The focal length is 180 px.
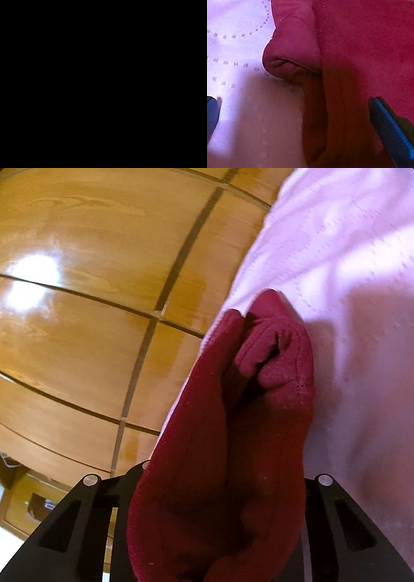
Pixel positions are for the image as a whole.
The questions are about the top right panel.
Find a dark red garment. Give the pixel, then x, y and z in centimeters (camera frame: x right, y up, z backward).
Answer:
[397,51], at (8.1, 2.6, -15.4)

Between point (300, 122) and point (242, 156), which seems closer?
point (242, 156)

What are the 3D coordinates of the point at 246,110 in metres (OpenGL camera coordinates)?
(-0.042, -0.019, -0.117)

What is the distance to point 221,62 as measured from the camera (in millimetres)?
136

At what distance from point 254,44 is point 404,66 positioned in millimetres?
136

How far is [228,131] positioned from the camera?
10.4 centimetres

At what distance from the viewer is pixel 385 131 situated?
0.09 meters

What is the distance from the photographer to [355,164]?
0.10 m

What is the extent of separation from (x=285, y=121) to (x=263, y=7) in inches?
5.84

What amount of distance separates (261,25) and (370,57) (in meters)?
0.11

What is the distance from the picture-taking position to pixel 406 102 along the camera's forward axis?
12.7 centimetres

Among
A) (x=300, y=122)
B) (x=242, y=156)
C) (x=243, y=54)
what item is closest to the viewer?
(x=242, y=156)

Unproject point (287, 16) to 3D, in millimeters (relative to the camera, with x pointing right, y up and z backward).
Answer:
(-20, 60, -156)

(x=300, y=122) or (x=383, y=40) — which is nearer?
(x=300, y=122)

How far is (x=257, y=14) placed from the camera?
19.2 cm

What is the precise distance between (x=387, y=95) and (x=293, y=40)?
0.267 feet

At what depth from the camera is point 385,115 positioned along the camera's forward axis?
0.311 ft

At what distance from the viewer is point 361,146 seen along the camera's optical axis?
103 millimetres
